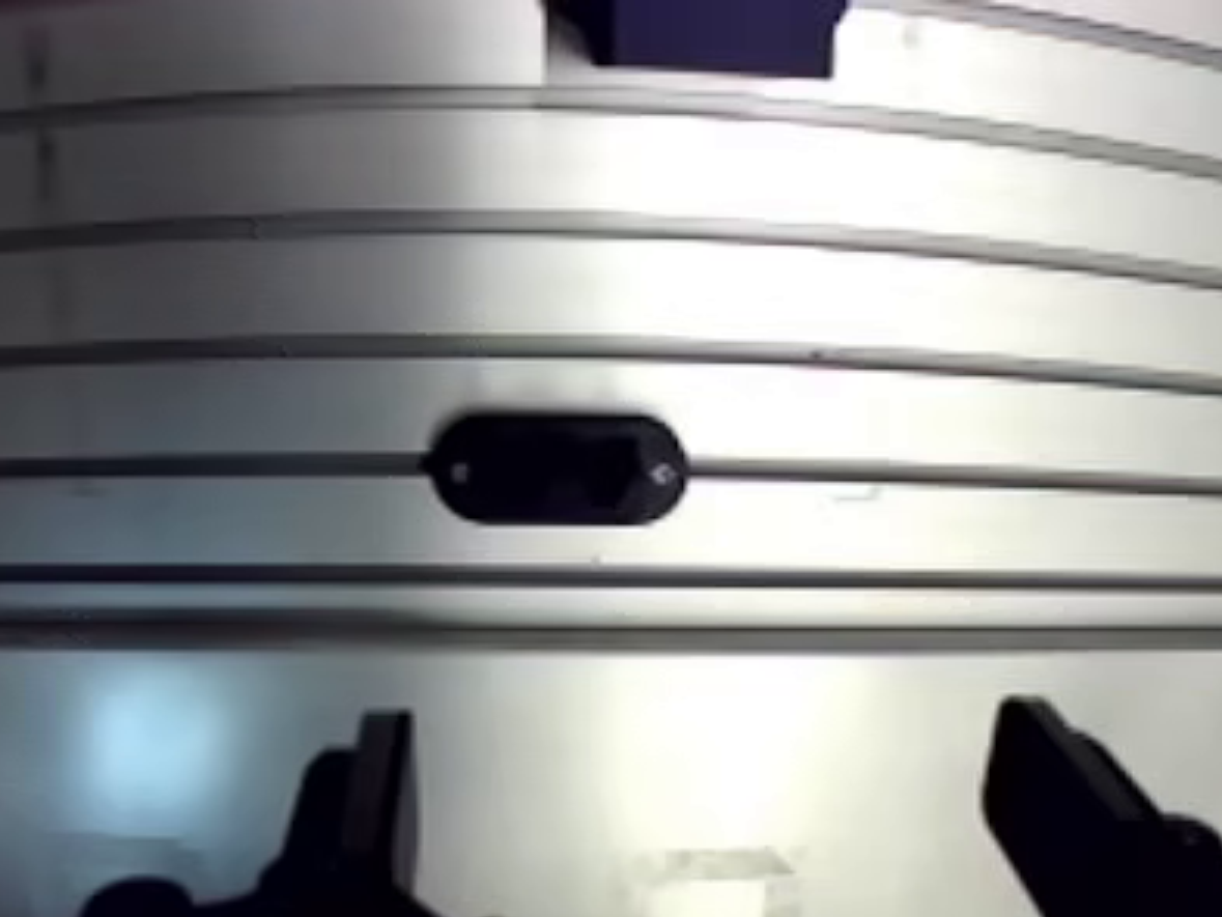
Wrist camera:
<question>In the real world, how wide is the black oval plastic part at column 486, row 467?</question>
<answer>About 1.7 inches, judging by the image.</answer>
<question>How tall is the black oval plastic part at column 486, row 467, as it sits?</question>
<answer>I'd say 0.6 inches.</answer>
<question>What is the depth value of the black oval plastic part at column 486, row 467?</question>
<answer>Close to 18.9 inches.</answer>
